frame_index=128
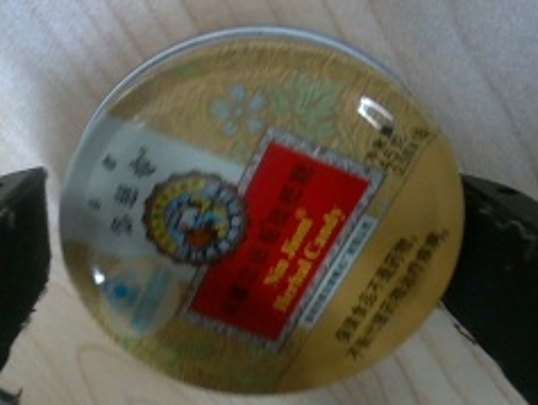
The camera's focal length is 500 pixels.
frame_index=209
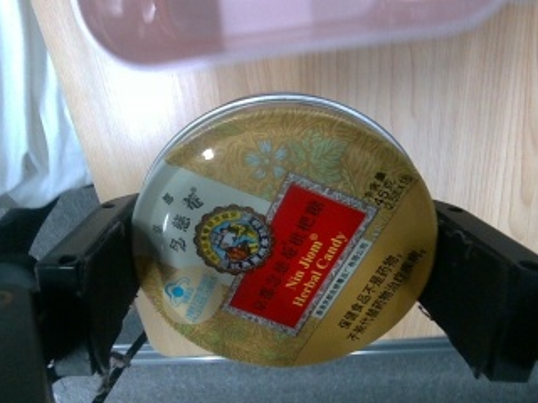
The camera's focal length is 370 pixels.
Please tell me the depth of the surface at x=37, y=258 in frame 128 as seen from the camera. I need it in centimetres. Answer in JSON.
{"estimate_cm": 8}
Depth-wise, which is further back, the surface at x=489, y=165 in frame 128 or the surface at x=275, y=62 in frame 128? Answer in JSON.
{"estimate": "surface at x=489, y=165 in frame 128"}
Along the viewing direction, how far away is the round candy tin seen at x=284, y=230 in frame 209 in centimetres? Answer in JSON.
{"estimate_cm": 8}
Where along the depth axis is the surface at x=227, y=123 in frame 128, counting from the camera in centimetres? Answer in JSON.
{"estimate_cm": 7}
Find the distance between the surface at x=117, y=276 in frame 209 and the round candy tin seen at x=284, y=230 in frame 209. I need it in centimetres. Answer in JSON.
{"estimate_cm": 4}
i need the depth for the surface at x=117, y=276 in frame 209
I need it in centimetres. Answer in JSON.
{"estimate_cm": 8}
